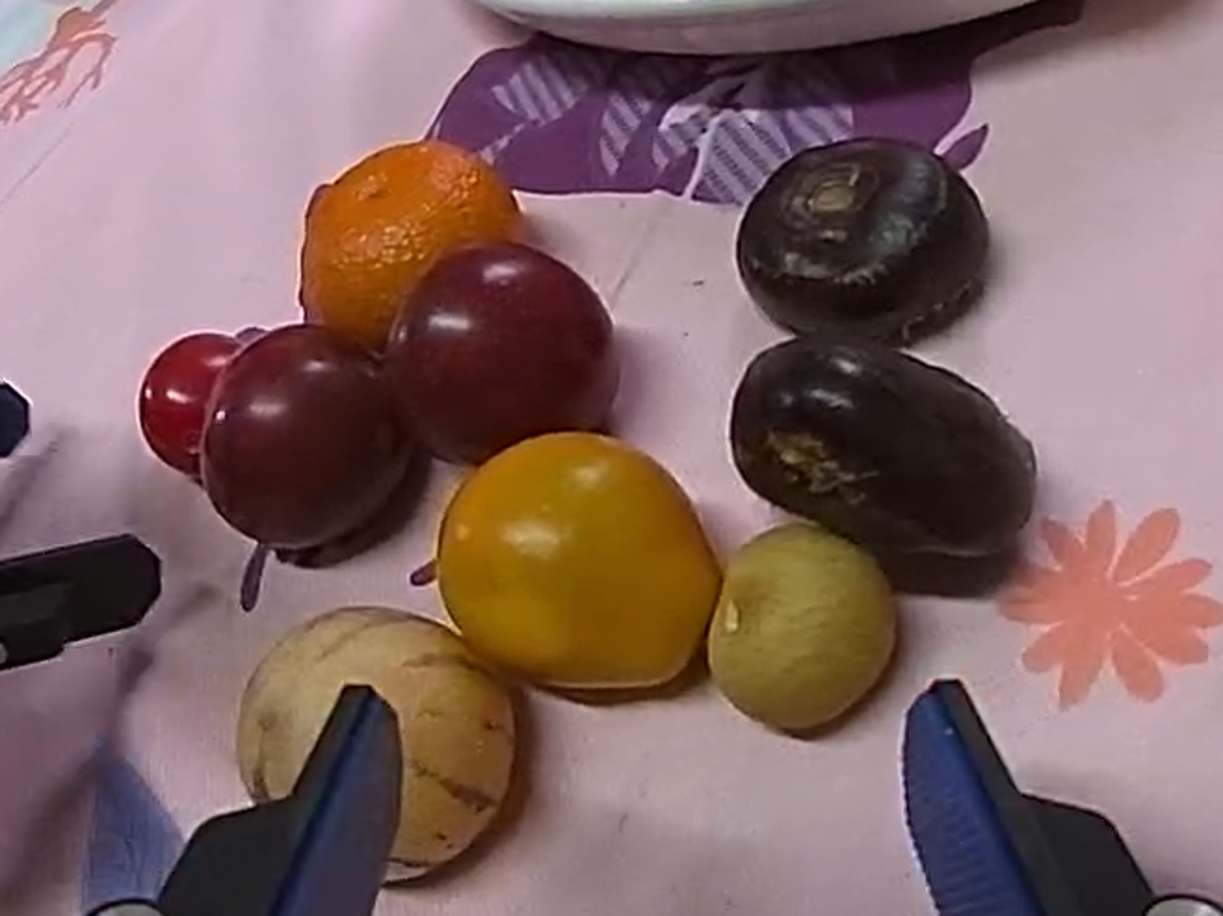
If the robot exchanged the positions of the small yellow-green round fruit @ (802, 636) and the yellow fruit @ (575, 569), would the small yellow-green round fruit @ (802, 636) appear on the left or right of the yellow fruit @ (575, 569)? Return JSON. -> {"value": "left"}
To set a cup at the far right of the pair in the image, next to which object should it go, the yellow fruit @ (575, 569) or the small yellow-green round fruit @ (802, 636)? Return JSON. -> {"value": "the small yellow-green round fruit"}
